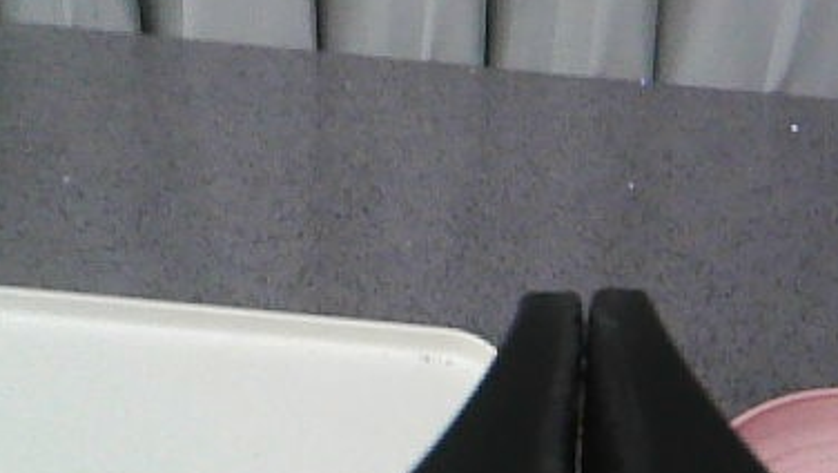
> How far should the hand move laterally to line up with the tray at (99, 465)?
Estimate: 19.7 cm to the left.
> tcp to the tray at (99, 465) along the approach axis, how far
Roughly 27.6 cm.
